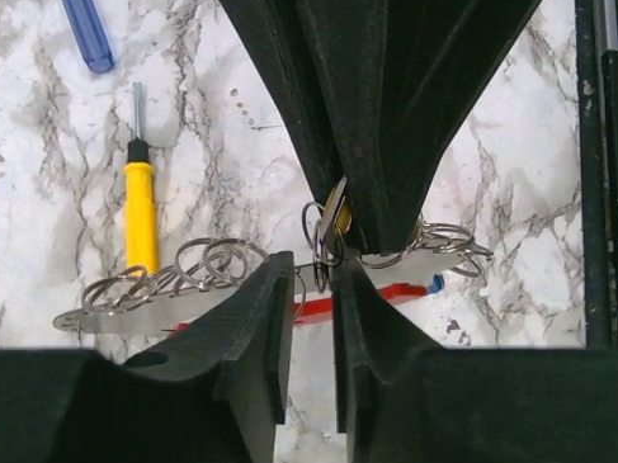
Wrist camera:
After exchanging the two side halves of this picture, would the left half contain the blue-and-red screwdriver near (86, 27)?
1: yes 2: no
Answer: 2: no
Judging by the camera image, is 'the gripper is not to the right of the blue-and-red screwdriver near (86, 27)' false or true?
1: false 2: true
Answer: 1: false
